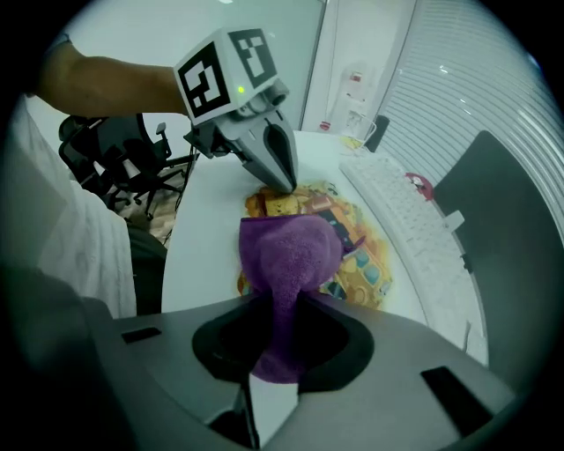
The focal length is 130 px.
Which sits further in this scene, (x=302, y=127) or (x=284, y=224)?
(x=302, y=127)

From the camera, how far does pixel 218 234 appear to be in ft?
0.509

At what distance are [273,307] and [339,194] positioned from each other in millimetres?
203

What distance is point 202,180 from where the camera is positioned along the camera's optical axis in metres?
0.206

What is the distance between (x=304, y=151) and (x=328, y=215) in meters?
0.196

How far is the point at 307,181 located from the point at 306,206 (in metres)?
0.060

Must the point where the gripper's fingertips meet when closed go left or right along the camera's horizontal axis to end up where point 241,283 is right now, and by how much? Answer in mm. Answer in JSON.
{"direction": "left", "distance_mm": 37}

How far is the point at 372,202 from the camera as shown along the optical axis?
0.659ft

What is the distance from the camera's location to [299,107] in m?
1.047

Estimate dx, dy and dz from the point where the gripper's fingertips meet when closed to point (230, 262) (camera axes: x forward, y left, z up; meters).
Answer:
(0.032, 0.052, 0.012)

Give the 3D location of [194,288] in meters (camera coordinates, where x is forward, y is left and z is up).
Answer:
(0.118, 0.095, -0.067)

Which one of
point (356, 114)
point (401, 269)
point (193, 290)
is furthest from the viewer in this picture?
point (356, 114)

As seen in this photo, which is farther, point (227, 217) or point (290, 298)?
point (227, 217)

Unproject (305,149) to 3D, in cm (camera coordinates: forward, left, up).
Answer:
(30.1, -5.2, 18.9)

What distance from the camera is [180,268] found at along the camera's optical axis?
0.126 metres

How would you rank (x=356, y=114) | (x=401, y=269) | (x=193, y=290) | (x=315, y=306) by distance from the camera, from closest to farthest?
(x=315, y=306) → (x=193, y=290) → (x=401, y=269) → (x=356, y=114)

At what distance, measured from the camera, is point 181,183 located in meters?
1.182

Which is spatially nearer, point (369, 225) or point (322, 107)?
point (369, 225)

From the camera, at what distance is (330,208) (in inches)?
7.83

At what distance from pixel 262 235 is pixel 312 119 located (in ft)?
5.495

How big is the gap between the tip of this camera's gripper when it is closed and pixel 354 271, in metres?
0.102

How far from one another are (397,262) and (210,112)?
11.35 inches

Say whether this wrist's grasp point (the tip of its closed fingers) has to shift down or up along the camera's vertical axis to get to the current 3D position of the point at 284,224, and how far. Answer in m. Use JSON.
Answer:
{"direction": "up", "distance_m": 0.054}

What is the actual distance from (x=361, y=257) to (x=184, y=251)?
0.734 ft

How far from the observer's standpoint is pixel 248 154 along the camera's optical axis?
0.130 meters

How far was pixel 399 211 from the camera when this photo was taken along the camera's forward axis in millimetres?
177

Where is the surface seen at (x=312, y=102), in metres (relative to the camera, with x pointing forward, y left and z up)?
(1.111, -0.303, 1.320)
